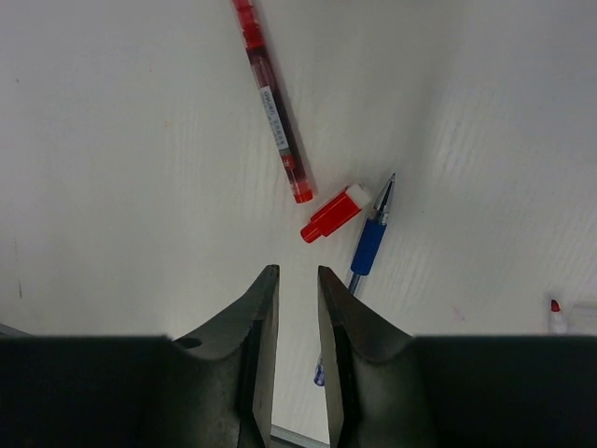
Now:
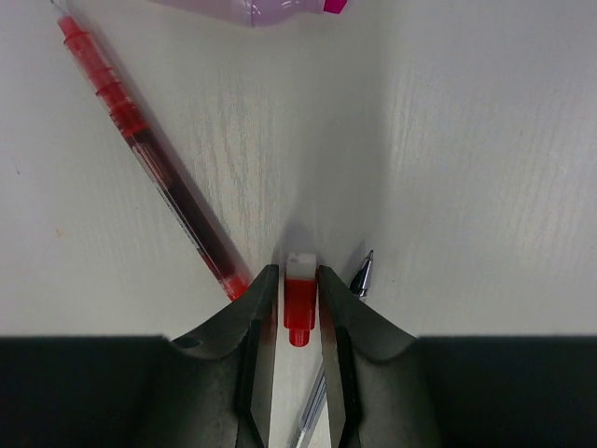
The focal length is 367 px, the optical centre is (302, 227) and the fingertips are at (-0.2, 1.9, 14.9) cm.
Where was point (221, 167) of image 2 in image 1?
[305, 91]
